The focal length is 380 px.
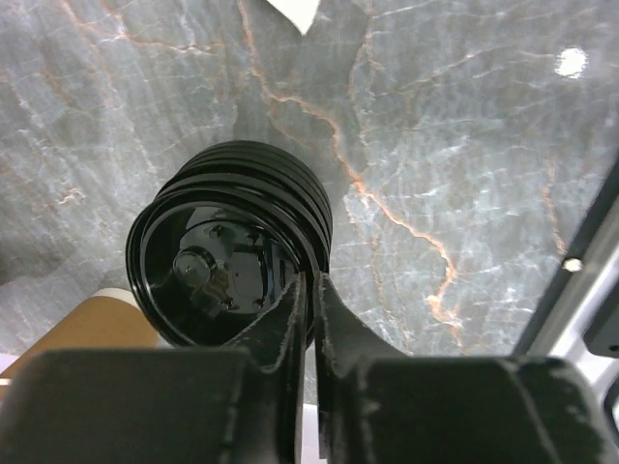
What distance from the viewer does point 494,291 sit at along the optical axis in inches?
9.39

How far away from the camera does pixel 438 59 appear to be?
0.167 metres

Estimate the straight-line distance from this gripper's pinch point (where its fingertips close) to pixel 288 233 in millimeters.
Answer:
22

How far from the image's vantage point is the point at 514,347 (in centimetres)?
26.6

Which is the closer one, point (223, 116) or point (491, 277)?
point (223, 116)

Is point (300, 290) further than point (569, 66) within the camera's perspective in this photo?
No

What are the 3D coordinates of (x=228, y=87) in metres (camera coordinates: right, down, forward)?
(-0.043, -0.073, 0.189)

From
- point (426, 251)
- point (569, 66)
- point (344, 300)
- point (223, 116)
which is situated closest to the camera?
point (569, 66)

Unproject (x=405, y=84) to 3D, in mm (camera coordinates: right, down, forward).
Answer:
(42, -69, 175)

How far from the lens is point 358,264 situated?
24.2cm

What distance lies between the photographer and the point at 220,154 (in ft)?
0.594

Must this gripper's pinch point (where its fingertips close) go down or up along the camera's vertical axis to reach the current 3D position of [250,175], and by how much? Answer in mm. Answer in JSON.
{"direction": "up", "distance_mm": 44}

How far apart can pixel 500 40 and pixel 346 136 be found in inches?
3.10

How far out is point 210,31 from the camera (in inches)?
6.89

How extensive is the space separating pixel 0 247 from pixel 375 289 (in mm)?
285

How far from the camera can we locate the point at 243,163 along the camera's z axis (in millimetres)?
173

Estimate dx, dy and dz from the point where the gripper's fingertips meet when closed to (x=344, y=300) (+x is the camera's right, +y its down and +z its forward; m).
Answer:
(0.022, 0.028, 0.113)

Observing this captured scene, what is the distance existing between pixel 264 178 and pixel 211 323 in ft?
0.246

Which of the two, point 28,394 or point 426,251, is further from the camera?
point 426,251

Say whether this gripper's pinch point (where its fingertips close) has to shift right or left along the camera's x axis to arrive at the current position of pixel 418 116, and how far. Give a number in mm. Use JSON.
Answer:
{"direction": "right", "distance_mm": 52}

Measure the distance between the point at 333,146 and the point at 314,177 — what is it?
0.020 meters

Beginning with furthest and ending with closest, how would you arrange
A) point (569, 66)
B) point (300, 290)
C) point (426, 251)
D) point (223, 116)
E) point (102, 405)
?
point (426, 251)
point (223, 116)
point (569, 66)
point (300, 290)
point (102, 405)

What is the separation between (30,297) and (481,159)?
36.2 centimetres

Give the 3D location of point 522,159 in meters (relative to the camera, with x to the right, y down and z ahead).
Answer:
(0.103, -0.037, 0.187)

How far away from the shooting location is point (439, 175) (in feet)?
0.652

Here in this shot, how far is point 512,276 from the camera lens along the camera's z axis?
230mm

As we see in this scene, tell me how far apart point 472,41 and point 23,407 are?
0.186 m
